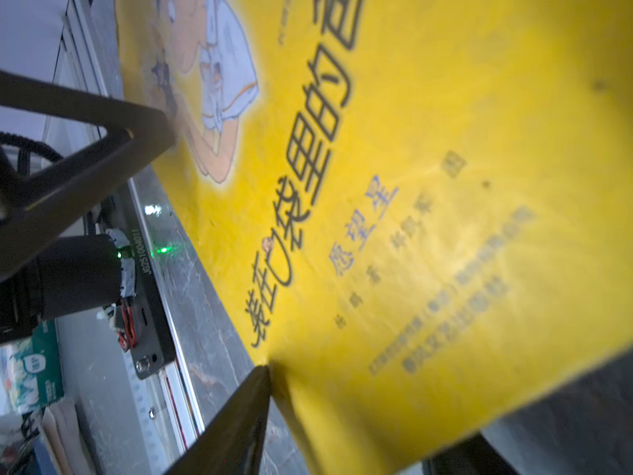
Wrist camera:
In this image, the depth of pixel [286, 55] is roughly 7.0 centimeters.
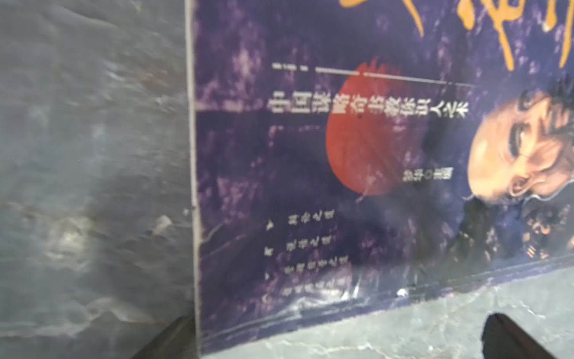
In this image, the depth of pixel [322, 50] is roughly 8.5 centimeters.
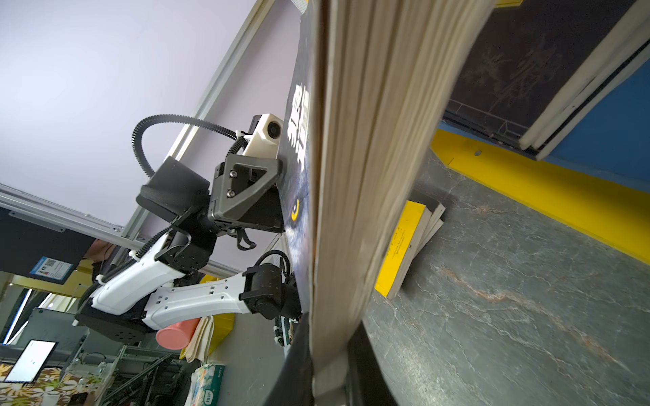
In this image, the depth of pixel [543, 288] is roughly 25.0 centimeters.
